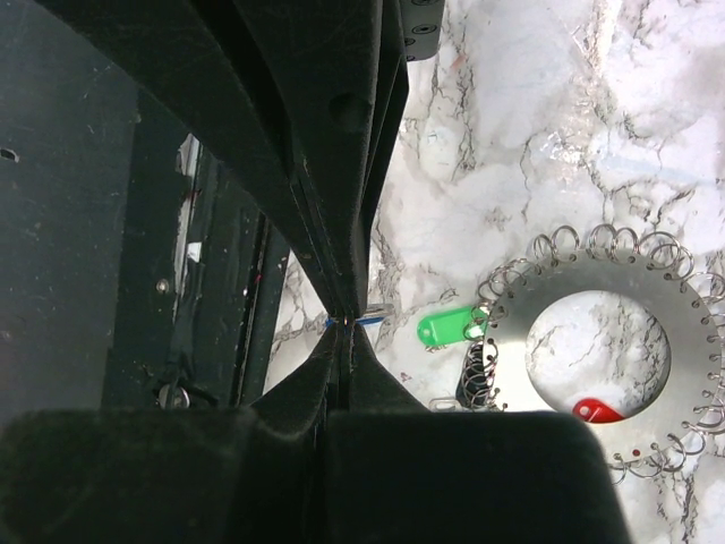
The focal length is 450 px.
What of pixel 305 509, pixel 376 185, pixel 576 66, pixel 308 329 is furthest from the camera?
pixel 308 329

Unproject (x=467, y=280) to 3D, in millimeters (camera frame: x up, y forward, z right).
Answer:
(-4, 306, 70)

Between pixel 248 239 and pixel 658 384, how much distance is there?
304mm

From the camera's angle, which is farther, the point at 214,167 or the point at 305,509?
the point at 214,167

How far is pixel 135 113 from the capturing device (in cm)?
35.7

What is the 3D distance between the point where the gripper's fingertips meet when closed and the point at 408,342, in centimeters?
18.0

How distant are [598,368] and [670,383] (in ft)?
0.132

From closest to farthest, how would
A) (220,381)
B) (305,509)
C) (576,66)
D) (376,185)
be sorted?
(305,509), (376,185), (576,66), (220,381)

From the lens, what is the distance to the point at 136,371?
38.8 cm

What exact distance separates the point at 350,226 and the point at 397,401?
0.155 feet

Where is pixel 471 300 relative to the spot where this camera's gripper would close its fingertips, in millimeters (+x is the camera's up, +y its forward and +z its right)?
(1, 157, 79)

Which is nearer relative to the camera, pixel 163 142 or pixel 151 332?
pixel 163 142

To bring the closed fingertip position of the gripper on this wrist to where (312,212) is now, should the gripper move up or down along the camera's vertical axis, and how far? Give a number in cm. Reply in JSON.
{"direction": "up", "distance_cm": 3.5}

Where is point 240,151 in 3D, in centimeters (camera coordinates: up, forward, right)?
(2.6, 9.3, -2.6)

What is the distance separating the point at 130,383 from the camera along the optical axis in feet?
1.286

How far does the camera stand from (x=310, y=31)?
0.218 feet

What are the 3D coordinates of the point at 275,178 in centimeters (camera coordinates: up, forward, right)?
(2.1, 9.9, -2.0)

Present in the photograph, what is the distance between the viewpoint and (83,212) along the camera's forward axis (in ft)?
1.260

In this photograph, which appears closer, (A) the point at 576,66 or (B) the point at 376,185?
(B) the point at 376,185

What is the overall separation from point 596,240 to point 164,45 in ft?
0.906

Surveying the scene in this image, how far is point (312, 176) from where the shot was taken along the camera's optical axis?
0.323ft

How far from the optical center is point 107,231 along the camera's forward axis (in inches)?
14.95

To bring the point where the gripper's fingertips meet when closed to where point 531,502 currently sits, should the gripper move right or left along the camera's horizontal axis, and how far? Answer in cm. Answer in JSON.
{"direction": "right", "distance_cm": 1.7}

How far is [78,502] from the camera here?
0.030 m

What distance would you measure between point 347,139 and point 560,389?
0.881 ft

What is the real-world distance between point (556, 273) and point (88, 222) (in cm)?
38.0

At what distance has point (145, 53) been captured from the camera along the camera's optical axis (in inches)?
2.74
